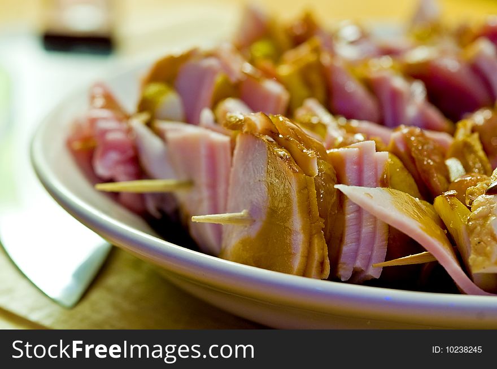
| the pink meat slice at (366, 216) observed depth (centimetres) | 24.2 |
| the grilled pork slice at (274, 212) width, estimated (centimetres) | 2.6 |
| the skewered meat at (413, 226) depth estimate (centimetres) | 23.2 |
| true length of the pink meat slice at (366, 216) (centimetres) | 3.6 |
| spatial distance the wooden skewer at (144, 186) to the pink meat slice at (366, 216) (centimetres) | 8.3 |
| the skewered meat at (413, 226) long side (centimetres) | 4.8 |
